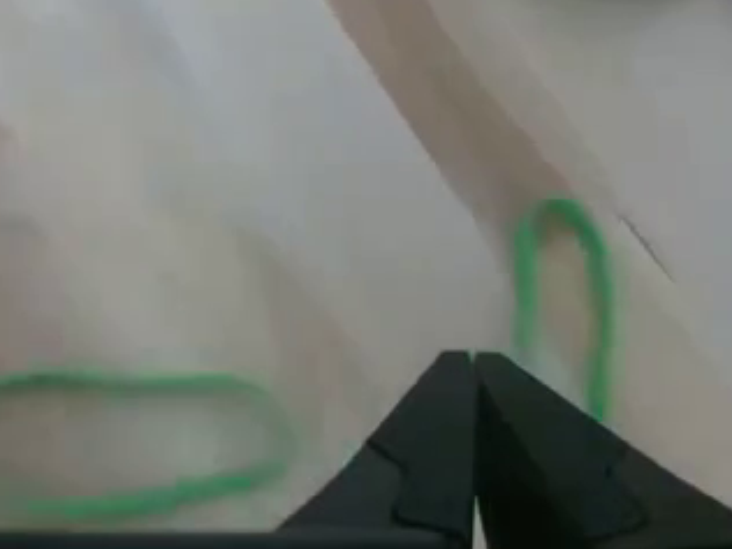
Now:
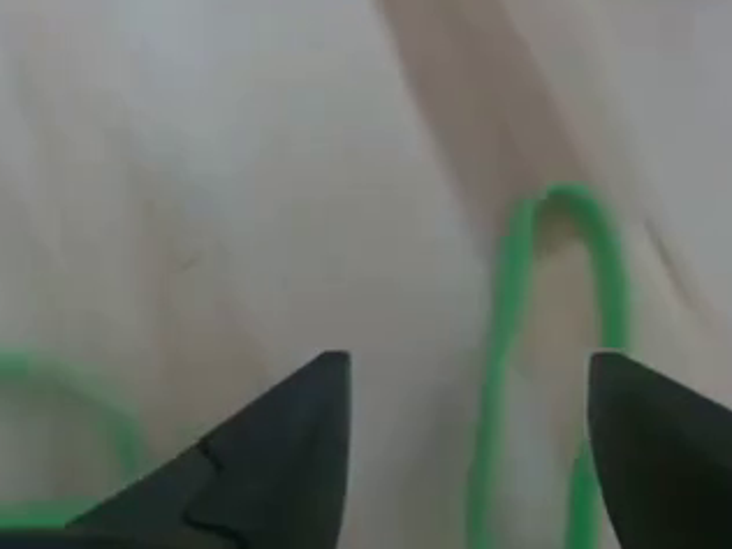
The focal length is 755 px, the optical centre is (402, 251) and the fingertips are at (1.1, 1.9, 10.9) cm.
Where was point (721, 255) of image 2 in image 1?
[686, 234]
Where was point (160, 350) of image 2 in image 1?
[288, 357]
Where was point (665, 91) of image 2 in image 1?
[615, 118]
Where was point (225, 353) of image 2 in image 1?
[333, 351]
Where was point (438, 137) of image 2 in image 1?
[448, 176]
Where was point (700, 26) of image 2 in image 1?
[631, 69]
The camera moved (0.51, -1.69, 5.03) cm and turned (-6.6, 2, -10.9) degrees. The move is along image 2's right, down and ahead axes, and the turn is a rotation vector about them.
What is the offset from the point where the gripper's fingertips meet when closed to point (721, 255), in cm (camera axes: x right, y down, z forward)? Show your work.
Same point in image 1: (686, 234)
Lens distortion: small
Corrected for the turn = (686, 234) rotated by (6.6, -2, 10.9) degrees = (664, 199)
Shift in x = 664 - 721 = -57 px
Pixels from centre = 664 - 402 = 262 px
Depth = (focal length * move right - pixels from centre * move ahead) / shift = (755 * 0.51 - 262 * 5.03) / (-57) = (385.05 - 1317.86) / (-57) = -932.81 / (-57) = 16.4 cm
Right of the camera = (x - centre x) * depth / focal length = (721 - 402) * 16.4 / 755 = 6.9 cm
Down from the camera = (y - centre y) * depth / focal length = (255 - 251) * 16.4 / 755 = 0.1 cm
Offset = (right, down, depth) - fingertips = (6.9, 0.1, 16.4) - (1.1, 1.9, 10.9) = (5.8, -1.8, 5.5) cm
If I closed now, would that point be between the fingertips? no
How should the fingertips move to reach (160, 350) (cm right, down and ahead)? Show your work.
Same point in image 1: (288, 357)
Lens distortion: small
Corrected for the turn = (288, 357) rotated by (6.6, -2, 10.9) degrees = (252, 244)
Shift in y = 244 - 350 = -106 px
Pixels from centre = 244 - 251 = -7 px
Depth = (focal length * move down - pixels from centre * move ahead) / shift = (755 * (-1.69) - (-7) * 5.03) / (-106) = (-1275.95 - (-35.21)) / (-106) = -1240.74 / (-106) = 11.7 cm
Right of the camera = (x - centre x) * depth / focal length = (160 - 402) * 11.7 / 755 = -3.8 cm
Down from the camera = (y - centre y) * depth / focal length = (350 - 251) * 11.7 / 755 = 1.5 cm
Offset = (right, down, depth) - fingertips = (-3.8, 1.5, 11.7) - (1.1, 1.9, 10.9) = (-4.9, -0.4, 0.8) cm
If I closed now, would that point be between the fingertips? maybe
